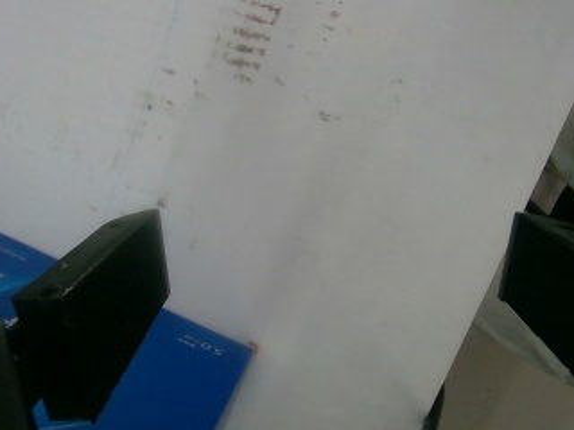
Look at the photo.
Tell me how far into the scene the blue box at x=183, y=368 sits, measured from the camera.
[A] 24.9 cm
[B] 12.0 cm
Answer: A
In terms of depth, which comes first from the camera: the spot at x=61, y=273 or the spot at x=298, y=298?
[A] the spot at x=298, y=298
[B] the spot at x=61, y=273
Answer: B
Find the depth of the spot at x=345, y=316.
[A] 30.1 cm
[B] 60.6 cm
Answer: A
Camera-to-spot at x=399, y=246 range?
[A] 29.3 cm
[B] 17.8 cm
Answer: A
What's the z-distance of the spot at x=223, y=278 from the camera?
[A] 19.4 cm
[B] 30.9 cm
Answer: B
